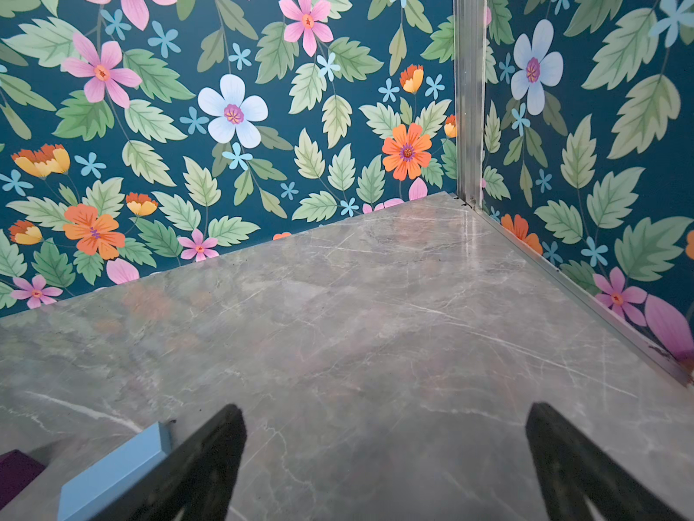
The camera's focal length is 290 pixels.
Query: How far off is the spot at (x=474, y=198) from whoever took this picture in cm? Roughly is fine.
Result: About 50 centimetres from the camera.
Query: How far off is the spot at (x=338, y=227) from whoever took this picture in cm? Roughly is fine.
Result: About 49 centimetres from the camera.
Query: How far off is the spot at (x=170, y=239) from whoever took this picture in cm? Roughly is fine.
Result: About 48 centimetres from the camera.
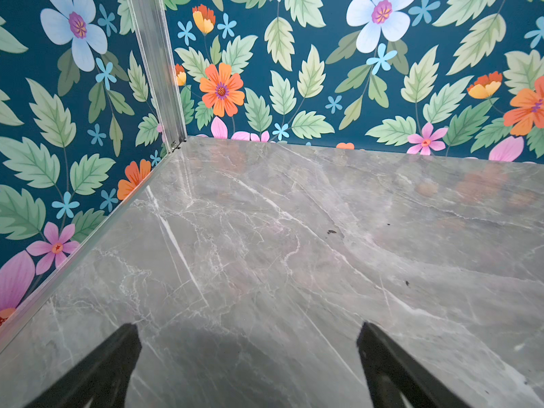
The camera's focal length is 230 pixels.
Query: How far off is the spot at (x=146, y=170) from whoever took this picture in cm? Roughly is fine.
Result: About 40 centimetres from the camera.
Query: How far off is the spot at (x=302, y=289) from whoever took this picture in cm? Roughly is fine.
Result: About 21 centimetres from the camera.
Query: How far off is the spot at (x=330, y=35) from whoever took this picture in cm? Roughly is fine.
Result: About 35 centimetres from the camera.
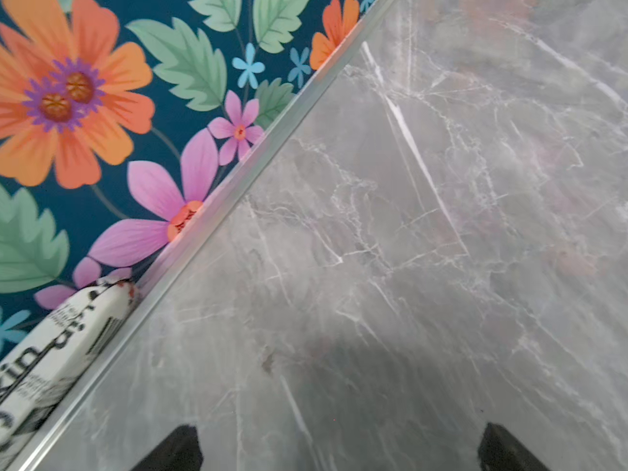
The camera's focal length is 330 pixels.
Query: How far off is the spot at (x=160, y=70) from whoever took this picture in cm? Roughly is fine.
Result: About 24 centimetres from the camera.
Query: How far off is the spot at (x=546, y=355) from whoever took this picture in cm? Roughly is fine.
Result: About 13 centimetres from the camera.
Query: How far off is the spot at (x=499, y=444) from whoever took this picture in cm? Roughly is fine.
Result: About 8 centimetres from the camera.
